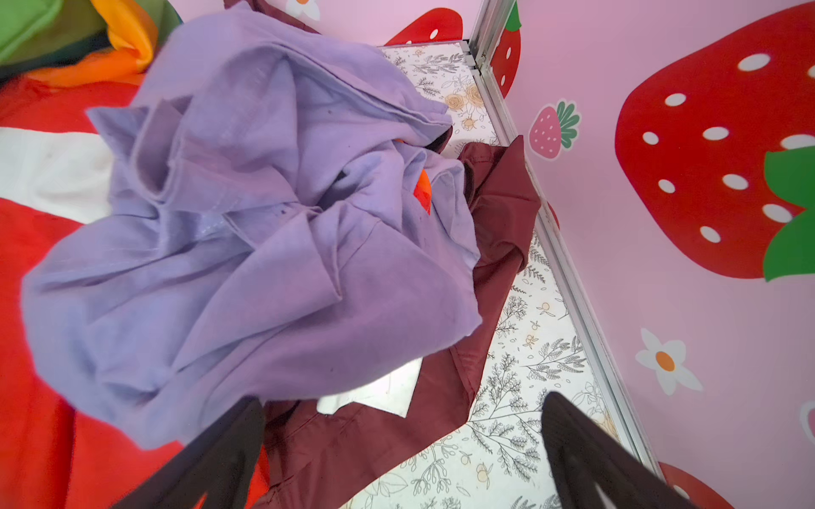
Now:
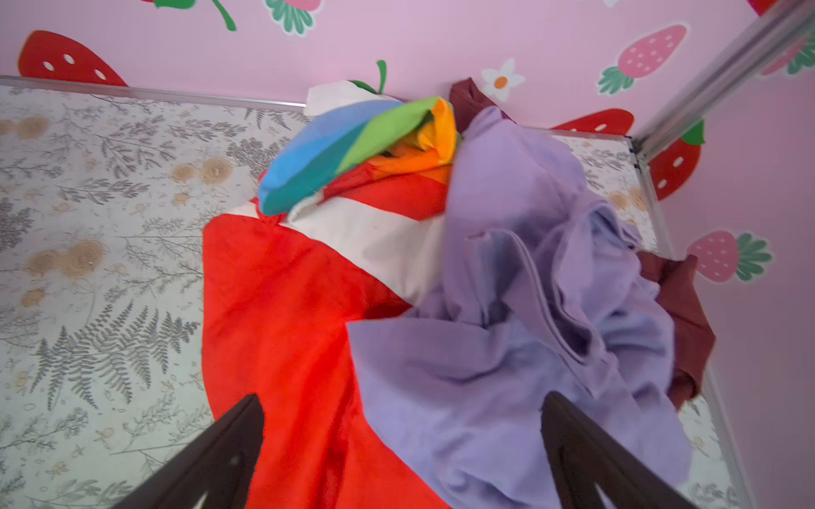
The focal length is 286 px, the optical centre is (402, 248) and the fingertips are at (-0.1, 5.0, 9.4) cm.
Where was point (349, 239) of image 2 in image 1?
[16, 178]
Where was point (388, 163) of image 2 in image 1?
[60, 74]
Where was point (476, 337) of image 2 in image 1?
[120, 224]
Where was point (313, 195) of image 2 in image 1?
out of view
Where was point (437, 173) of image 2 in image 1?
[138, 77]
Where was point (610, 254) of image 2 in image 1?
[351, 120]
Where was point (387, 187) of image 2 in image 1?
[62, 104]
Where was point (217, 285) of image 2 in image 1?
out of view
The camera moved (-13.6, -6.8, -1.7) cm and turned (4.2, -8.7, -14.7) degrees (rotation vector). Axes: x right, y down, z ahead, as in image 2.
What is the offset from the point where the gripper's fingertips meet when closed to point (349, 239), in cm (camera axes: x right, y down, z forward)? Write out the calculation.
Match in image 1: (16, 178)
Lens distortion: small
Corrected for the turn = (16, 178) rotated by (-4.2, 8.7, 14.7) degrees = (146, 135)
Shift in x = 146 - 349 = -203 px
Pixels from centre = 146 - 402 = -256 px
Depth = (focal length * move right - pixels from centre * move ahead) / shift = (286 * (-13.6) - (-256) * (-1.7)) / (-203) = (-3889.6 - 435.2) / (-203) = -4324.8 / (-203) = 21.3 cm
Right of the camera = (x - centre x) * depth / focal length = (349 - 402) * 21.3 / 286 = -3.9 cm
Down from the camera = (y - centre y) * depth / focal length = (239 - 248) * 21.3 / 286 = -0.7 cm
Offset = (right, down, depth) - fingertips = (-3.9, -0.7, 21.3) - (-0.1, 5.0, 9.4) = (-3.8, -5.7, 11.9) cm
Would the fingertips close on that exact spot? no
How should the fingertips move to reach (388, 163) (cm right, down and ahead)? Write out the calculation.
Match in image 1: (60, 74)
Lens distortion: small
Corrected for the turn = (60, 74) rotated by (-4.2, 8.7, 14.7) degrees = (202, 61)
Shift in x = 202 - 388 = -186 px
Pixels from centre = 202 - 402 = -200 px
Depth = (focal length * move right - pixels from centre * move ahead) / shift = (286 * (-13.6) - (-200) * (-1.7)) / (-186) = (-3889.6 - 340) / (-186) = -4229.6 / (-186) = 22.7 cm
Right of the camera ~ -1.1 cm
Down from the camera ~ -6.3 cm
Offset = (right, down, depth) - fingertips = (-1.1, -6.3, 22.7) - (-0.1, 5.0, 9.4) = (-1.0, -11.3, 13.3) cm
Would the fingertips close on that exact spot? no
